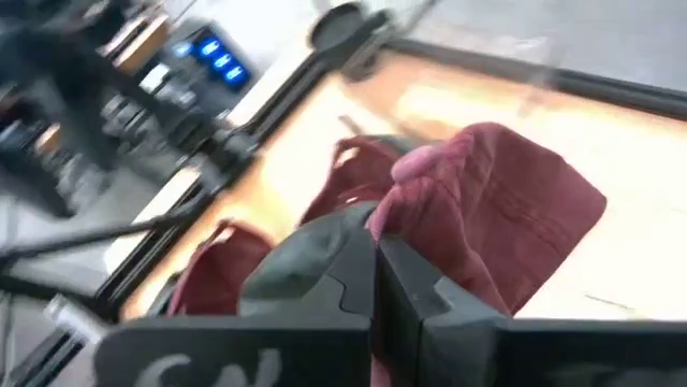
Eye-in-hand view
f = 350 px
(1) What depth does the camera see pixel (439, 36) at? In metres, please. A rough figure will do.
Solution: 0.59 m
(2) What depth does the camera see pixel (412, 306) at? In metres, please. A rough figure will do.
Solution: 0.06 m
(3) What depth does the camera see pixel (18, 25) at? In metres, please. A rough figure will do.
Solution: 0.20 m
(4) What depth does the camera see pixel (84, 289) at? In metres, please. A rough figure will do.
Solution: 0.65 m
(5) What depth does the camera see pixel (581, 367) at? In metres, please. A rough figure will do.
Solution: 0.04 m
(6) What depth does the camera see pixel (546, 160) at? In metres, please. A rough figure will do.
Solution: 0.13 m
